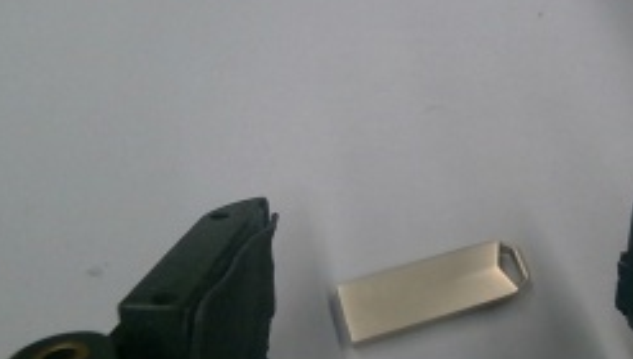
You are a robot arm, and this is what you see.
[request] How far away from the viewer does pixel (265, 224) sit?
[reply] Around 8.9cm.
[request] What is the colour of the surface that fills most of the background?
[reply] Light grey
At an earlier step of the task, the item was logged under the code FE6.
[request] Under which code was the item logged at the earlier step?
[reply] The item was logged under the code FE6.
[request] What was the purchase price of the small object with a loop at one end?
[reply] Cannot be determined from the photo
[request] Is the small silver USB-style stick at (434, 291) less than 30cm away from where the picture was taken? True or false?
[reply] True.
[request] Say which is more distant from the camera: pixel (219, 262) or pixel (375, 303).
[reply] Pixel (375, 303).
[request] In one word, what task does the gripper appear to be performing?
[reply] Grasping
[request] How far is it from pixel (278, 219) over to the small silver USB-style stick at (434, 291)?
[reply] Around 3.7cm.
